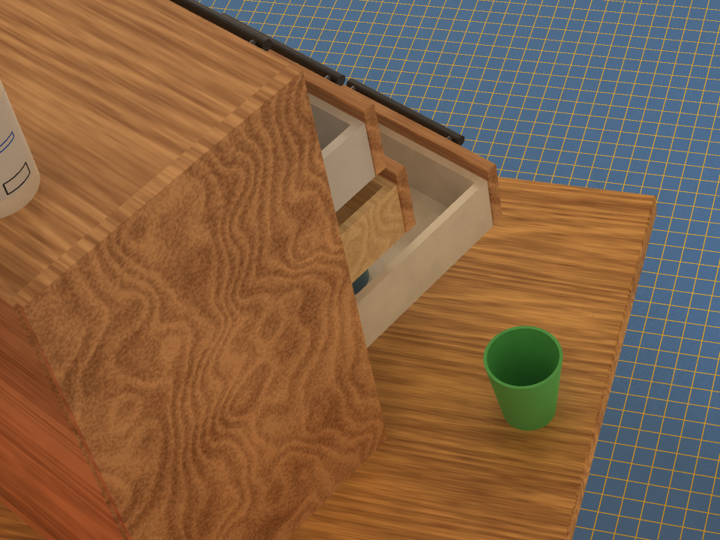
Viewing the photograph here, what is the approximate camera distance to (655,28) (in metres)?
2.936

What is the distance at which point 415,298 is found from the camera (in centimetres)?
152.8

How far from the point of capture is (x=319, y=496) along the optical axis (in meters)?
1.515

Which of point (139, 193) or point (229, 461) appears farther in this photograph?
point (229, 461)

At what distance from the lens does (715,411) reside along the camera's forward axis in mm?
2396

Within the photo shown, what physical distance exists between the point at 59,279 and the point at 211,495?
0.327 m

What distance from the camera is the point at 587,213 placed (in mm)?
1707

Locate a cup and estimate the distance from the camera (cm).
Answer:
(523,367), 155.4 cm

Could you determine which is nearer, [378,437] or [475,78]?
[378,437]

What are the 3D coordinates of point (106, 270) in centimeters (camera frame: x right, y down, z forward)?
(-17.4, 0.0, 114.8)

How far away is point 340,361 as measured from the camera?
143.5cm

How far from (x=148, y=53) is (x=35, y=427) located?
299mm

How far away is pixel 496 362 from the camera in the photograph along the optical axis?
1532 mm

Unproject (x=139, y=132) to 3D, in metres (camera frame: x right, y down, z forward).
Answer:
(-0.158, -0.098, 1.196)

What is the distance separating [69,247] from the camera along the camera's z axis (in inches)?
44.52

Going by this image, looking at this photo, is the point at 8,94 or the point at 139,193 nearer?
the point at 139,193

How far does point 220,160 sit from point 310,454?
1.221 feet

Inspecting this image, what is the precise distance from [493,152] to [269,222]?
1.566m
